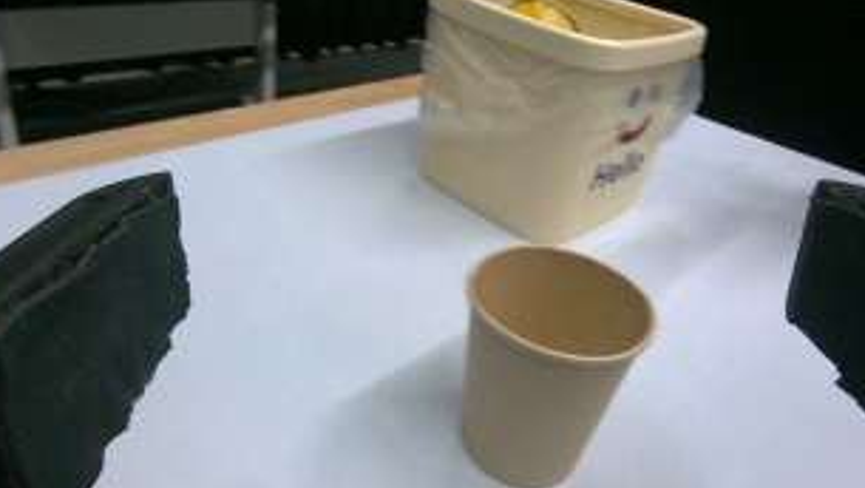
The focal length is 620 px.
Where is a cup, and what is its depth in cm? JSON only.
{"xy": [560, 310], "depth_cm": 27.9}
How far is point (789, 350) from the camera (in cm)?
35.9
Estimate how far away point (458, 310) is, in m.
0.35
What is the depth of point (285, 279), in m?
0.36
